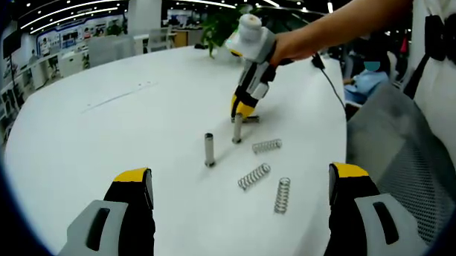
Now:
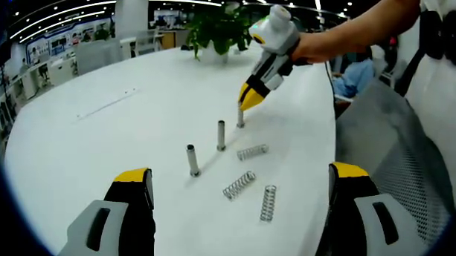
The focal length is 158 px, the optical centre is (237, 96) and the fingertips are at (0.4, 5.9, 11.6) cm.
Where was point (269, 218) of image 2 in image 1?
[283, 210]
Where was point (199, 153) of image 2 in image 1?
[216, 143]
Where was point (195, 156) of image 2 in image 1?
[212, 145]
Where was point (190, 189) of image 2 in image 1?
[204, 180]
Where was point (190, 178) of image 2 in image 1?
[205, 169]
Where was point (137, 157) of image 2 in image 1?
[144, 152]
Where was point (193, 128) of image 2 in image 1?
[204, 121]
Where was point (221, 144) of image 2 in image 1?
[236, 136]
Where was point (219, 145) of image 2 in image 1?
[234, 138]
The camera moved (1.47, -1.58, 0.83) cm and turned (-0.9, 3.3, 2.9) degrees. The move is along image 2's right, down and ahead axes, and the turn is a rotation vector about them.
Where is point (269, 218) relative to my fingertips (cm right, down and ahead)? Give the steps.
In image 1: (283, 210)
Lens distortion: too large to triangulate
Depth ≈ 15.6 cm
Right of the camera ≈ 4.0 cm
Down from the camera ≈ 15.8 cm
Offset = (right, down, depth) − fingertips = (4.0, 15.8, 15.6) − (0.4, 5.9, 11.6) = (3.6, 9.9, 4.0) cm
Between the fingers? no
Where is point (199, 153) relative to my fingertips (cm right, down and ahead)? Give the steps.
In image 1: (216, 143)
Lens distortion: small
Corrected for the turn = (216, 143) rotated by (0.9, -3.3, -2.9) degrees = (209, 142)
Shift in y = 142 − 153 = -11 px
Pixels from centre = 142 − 96 = 46 px
Depth = (focal length × move down − pixels from centre × move ahead) ÷ shift = (158 × (-1.58) − 46 × 0.83) ÷ (-11) = (-249.64 − 38.18) ÷ (-11) = -287.82 ÷ (-11) = 26.2 cm
Right of the camera ≈ -6.8 cm
Down from the camera ≈ 10.2 cm
Offset = (right, down, depth) − fingertips = (-6.8, 10.2, 26.2) − (0.4, 5.9, 11.6) = (-7.2, 4.3, 14.6) cm
Between the fingers? no
